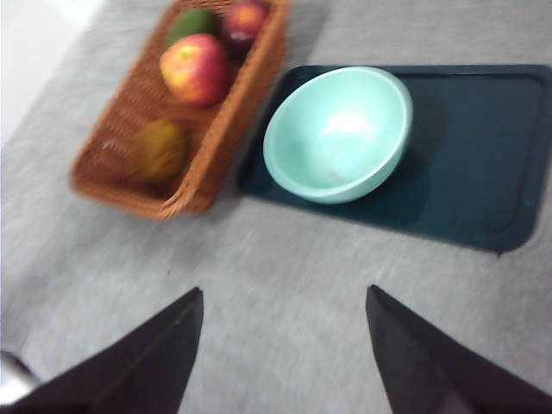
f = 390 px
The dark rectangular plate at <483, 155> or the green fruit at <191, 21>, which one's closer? The dark rectangular plate.
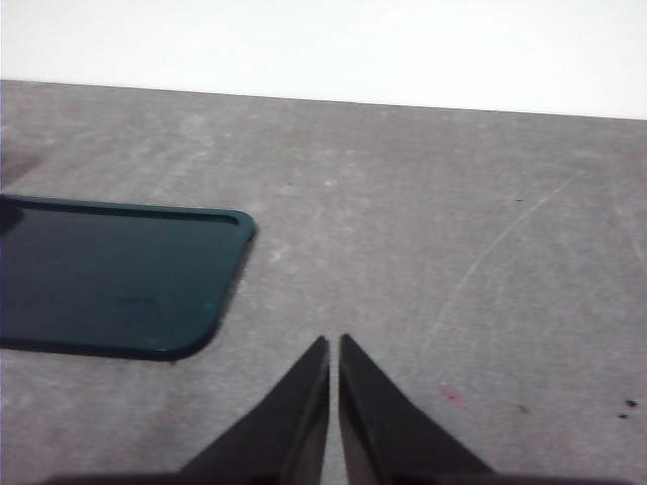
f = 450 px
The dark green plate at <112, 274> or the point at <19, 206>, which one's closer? The dark green plate at <112, 274>.
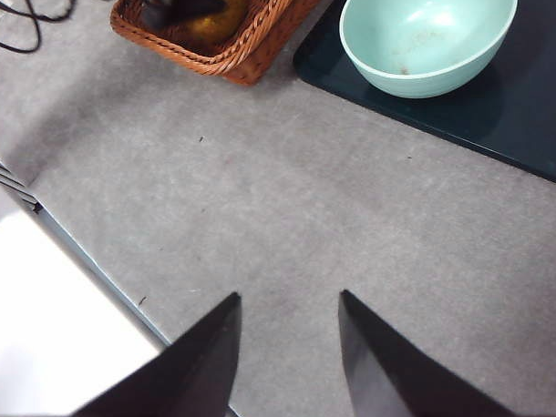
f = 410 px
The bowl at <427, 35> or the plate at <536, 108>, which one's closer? The plate.
